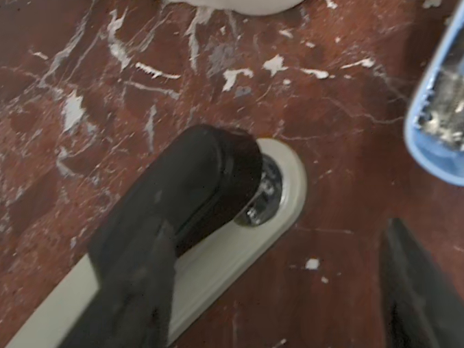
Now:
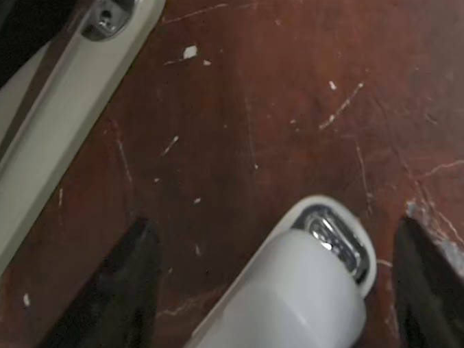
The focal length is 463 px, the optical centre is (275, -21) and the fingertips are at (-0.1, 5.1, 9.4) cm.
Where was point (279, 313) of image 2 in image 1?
out of view
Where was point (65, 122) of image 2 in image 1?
[201, 289]
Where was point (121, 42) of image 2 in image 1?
[261, 234]
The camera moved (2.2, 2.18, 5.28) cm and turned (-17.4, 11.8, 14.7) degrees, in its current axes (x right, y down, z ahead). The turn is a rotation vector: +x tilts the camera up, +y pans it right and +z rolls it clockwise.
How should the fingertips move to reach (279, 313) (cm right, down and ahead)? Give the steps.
Same point in image 1: out of view, so can't triangulate
Estimated depth ≈ 10.2 cm
Right of the camera ≈ 0.1 cm
Down from the camera ≈ 6.9 cm
From the fingertips = (right, down, depth) - fingertips = (0.1, 6.9, 10.2) - (-0.1, 5.1, 9.4) = (0.2, 1.8, 0.8) cm
Between the fingers? no
